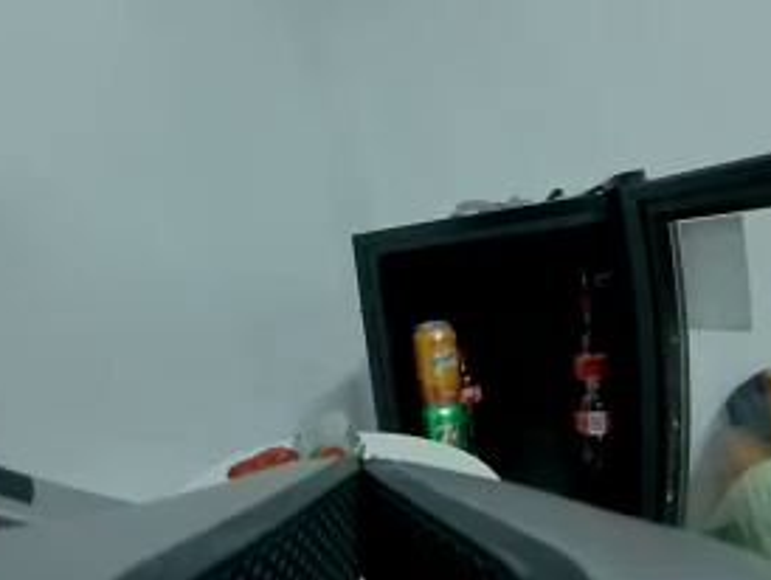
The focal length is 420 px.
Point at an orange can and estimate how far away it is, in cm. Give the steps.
Position in the image: (437, 350)
Opposite edges: (434, 321), (441, 400)
Span in pixels = √((441 - 434)² + (400 - 321)²) = 79 px
True span ≈ 10.7 cm
Depth = focal length × true span / span in pixels = 420 × 10.7 / 79 = 56.9 cm
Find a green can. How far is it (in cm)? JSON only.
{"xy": [443, 420], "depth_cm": 55.0}
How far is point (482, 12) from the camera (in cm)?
82.9
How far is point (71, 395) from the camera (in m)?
0.493
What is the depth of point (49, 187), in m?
0.499
